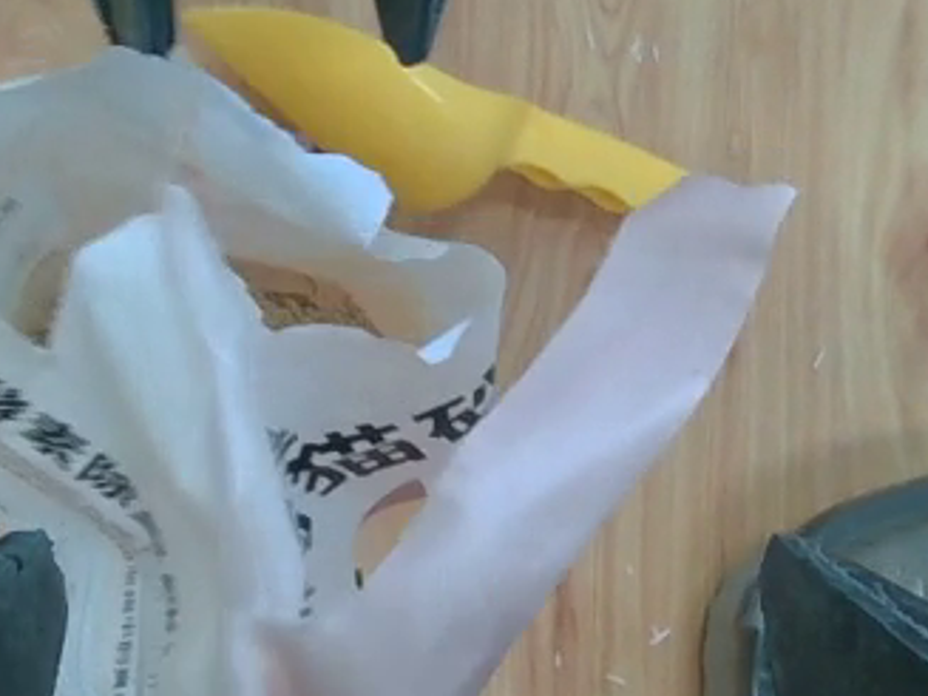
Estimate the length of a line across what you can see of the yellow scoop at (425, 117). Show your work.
Physical size ≈ 4.3 cm
Edges: (394, 193), (444, 73)
Apparent size = √((444 - 394)² + (193 - 73)²) = 130 px
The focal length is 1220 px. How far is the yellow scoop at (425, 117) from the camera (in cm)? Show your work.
Distance = focal length × physical size / apparent size = 1220 × 4.3 / 130 = 40.4 cm
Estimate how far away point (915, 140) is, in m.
0.540
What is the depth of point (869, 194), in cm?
53.0
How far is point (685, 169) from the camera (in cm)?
49.5
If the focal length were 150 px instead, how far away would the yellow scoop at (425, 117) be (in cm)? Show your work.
Distance = focal length × physical size / apparent size = 150 × 4.3 / 130 = 5.0 cm
